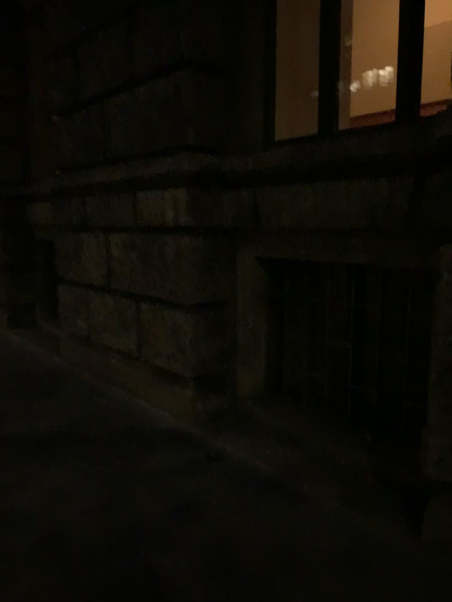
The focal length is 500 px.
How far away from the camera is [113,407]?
12.6ft

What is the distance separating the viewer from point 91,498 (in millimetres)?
2582

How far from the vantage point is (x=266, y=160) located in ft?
9.76

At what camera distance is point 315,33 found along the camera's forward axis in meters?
4.07

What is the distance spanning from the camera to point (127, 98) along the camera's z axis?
365cm

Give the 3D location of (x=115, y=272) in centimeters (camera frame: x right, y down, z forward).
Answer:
(-89, -17, 407)

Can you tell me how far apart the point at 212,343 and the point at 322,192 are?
1.30 m

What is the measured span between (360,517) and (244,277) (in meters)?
1.71

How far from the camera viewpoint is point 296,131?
4.04 meters

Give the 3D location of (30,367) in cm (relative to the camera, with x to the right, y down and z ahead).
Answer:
(-187, 70, 484)

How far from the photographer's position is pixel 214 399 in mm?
3500

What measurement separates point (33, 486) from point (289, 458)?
4.64 feet

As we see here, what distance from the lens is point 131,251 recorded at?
3.83 m

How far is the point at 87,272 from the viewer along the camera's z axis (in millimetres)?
4504

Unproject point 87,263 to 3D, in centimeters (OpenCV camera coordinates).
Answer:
(-123, -28, 448)
